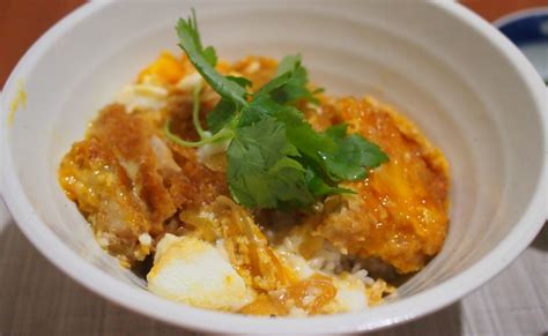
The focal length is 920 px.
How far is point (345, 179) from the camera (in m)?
0.295
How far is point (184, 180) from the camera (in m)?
0.303
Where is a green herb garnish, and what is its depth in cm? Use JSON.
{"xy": [273, 134], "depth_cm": 28.0}
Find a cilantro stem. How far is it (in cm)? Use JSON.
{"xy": [200, 142], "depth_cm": 29.7}
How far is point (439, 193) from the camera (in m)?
0.320
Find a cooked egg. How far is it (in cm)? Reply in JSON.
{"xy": [197, 275], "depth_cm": 27.4}
